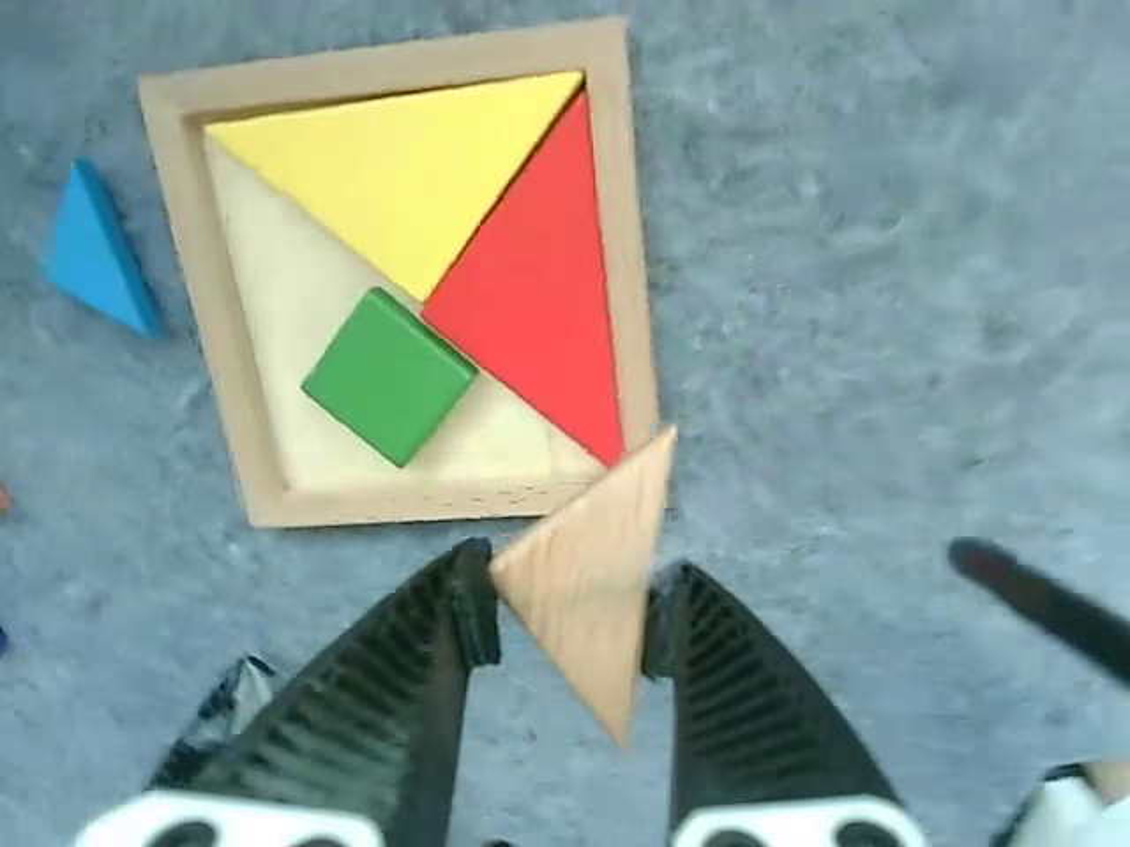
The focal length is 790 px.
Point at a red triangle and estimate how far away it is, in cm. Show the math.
Pixel: (539, 292)
Endpoints: (433, 294), (606, 275)
Apparent size = √((606 − 433)² + (294 − 275)²) = 174 px
Physical size ≈ 4.5 cm
Distance = focal length × physical size / apparent size = 790 × 4.5 / 174 = 20.4 cm
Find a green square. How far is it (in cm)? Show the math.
Pixel: (391, 374)
Endpoints: (336, 335), (444, 421)
Apparent size = √((444 − 336)² + (421 − 335)²) = 138 px
Physical size ≈ 3.6 cm
Distance = focal length × physical size / apparent size = 790 × 3.6 / 138 = 20.6 cm
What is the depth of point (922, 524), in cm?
21.3
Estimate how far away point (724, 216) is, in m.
0.198
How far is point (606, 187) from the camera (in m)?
0.192
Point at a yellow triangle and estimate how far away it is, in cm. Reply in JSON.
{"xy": [398, 168], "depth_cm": 19.7}
